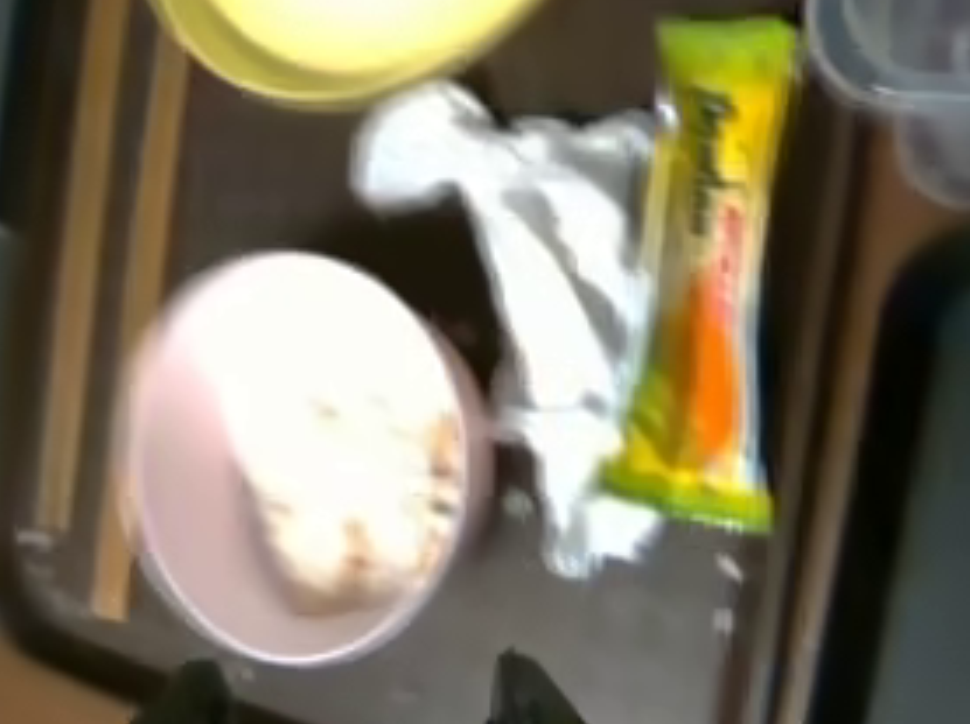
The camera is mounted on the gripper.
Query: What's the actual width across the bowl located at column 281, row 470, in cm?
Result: 12.3 cm
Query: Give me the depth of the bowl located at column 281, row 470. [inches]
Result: 14.9 in
